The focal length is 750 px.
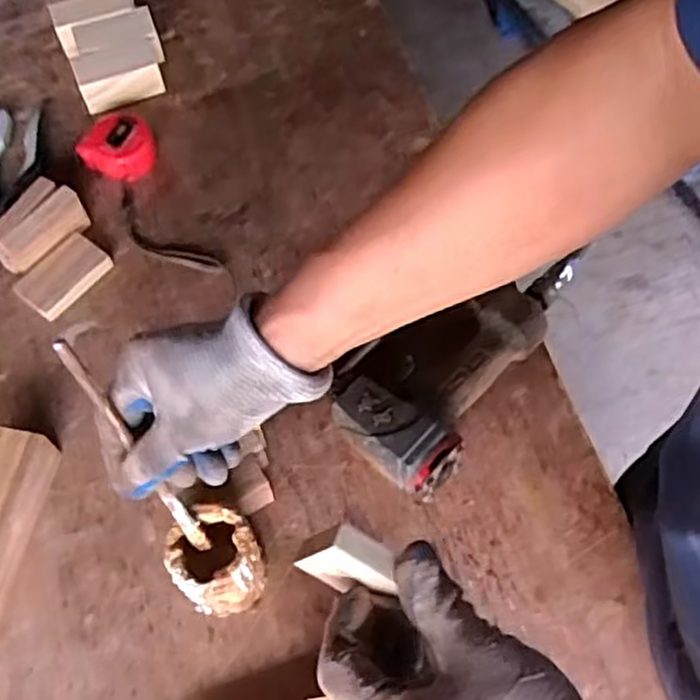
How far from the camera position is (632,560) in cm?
58.1

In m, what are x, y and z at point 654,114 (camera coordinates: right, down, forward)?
(0.142, -0.105, 0.373)

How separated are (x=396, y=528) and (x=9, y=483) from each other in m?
0.313

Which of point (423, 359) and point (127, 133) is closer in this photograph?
point (423, 359)

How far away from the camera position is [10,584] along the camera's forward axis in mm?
575

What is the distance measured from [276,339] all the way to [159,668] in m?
0.306

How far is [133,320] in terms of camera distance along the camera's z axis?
0.700 meters

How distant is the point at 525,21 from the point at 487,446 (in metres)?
1.459

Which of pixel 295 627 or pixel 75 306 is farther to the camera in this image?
pixel 75 306

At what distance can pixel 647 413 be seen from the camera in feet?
4.724

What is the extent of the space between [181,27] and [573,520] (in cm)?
67.1

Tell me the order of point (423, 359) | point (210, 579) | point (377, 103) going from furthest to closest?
point (377, 103) → point (423, 359) → point (210, 579)

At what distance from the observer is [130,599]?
0.585 m

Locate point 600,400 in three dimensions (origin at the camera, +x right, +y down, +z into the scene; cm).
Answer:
(49.3, 10.8, 147.5)

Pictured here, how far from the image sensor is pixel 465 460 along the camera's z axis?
63.4 cm

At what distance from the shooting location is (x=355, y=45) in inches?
33.75

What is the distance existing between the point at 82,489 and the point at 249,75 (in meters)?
0.462

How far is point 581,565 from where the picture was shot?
0.582 m

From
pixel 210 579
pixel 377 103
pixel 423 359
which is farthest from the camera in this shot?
pixel 377 103

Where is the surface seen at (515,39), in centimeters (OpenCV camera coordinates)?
(37.8, -67.9, 186.4)

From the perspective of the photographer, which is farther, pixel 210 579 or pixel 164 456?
pixel 210 579

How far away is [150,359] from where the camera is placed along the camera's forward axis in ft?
1.455

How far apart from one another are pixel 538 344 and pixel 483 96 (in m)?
0.295
